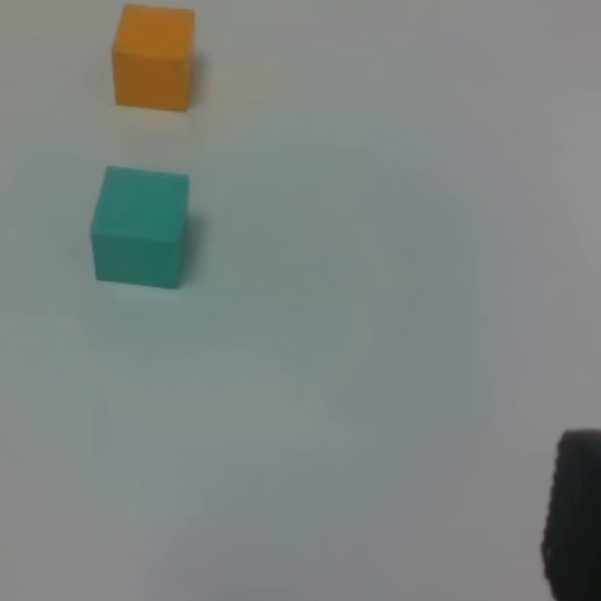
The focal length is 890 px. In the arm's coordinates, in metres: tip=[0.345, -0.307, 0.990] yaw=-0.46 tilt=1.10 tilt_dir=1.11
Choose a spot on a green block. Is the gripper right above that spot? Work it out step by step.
Green block: at (139, 225)
Going straight down, the gripper lands: below the picture
Error right in the picture ≈ -0.015 m
Error up in the picture ≈ 0.220 m
Picture right, in the arm's axes = (cos(yaw), sin(yaw)) = (cos(-0.46), sin(-0.46)) = (0.896, -0.444)
Picture up, in the arm's axes = (-sin(yaw), cos(yaw)) = (0.444, 0.896)
Move = error right × picture right + error up × picture up = -0.015 × (0.896, -0.444) + 0.220 × (0.444, 0.896) = (0.084, 0.204) m
Target = tip + move = (0.345, -0.307) + (0.084, 0.204) = (0.429, -0.103) m
Distance to move = √(0.084² + 0.204²) = 0.221 m
Lined up (within 0.02 m)? 0.221 ≥ 0.02, so no
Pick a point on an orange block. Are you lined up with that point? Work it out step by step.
Orange block: at (154, 56)
Going straight down, the gripper lands: below the picture
Error right in the picture ≈ -0.010 m
Error up in the picture ≈ 0.341 m
Picture right, in the arm's axes = (cos(yaw), sin(yaw)) = (cos(-0.46), sin(-0.46)) = (0.896, -0.444)
Picture up, in the arm's axes = (-sin(yaw), cos(yaw)) = (0.444, 0.896)
Move = error right × picture right + error up × picture up = -0.010 × (0.896, -0.444) + 0.341 × (0.444, 0.896) = (0.142, 0.310) m
Target = tip + move = (0.345, -0.307) + (0.142, 0.310) = (0.487, 0.003) m
Distance to move = √(0.142² + 0.310²) = 0.341 m
Lined up (within 0.02 m)? 0.341 ≥ 0.02, so no
